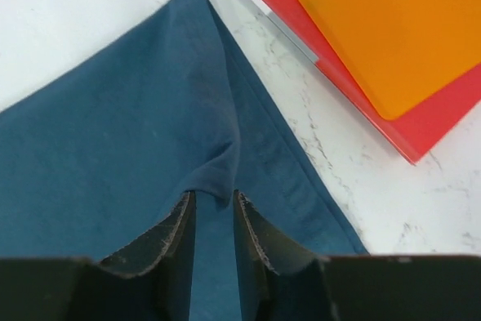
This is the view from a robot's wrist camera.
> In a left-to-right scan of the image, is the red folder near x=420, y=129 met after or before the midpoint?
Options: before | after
after
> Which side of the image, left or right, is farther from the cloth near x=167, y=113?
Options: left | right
right
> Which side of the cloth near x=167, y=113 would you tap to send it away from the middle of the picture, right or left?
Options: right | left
right
